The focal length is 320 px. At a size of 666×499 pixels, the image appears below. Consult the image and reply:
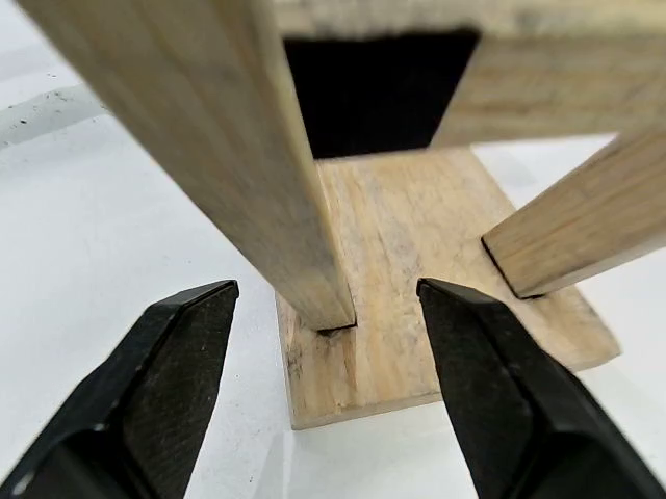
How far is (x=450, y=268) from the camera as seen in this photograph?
15.3 centimetres

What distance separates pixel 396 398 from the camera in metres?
0.127

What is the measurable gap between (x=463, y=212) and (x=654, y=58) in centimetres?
13.5

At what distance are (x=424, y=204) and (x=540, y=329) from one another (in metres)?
0.085

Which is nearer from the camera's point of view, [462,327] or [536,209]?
[462,327]

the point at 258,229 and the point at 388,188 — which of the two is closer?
the point at 258,229

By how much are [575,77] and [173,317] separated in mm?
82

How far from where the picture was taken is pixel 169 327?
6.6 cm

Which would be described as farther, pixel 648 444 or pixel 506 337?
pixel 648 444

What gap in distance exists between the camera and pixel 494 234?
0.156 m

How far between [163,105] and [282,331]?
0.114 metres

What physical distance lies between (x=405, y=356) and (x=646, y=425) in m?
0.102

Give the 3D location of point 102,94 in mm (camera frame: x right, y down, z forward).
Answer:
(-26, -20, 36)

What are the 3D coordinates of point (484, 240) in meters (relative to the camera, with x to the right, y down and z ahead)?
(0.077, -0.014, 0.158)

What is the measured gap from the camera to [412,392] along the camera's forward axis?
12.7 centimetres

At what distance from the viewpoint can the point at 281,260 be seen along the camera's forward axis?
7.3 cm

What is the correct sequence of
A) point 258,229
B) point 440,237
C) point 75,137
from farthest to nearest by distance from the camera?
point 75,137, point 440,237, point 258,229

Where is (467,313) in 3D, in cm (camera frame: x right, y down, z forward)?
(3.0, 1.0, 7.0)

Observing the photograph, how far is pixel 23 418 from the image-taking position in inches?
5.22

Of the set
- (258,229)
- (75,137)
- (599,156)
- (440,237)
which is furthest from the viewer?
(75,137)

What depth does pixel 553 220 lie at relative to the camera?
12.9cm

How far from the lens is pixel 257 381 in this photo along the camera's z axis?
0.136 m

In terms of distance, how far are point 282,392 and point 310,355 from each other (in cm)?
1.9
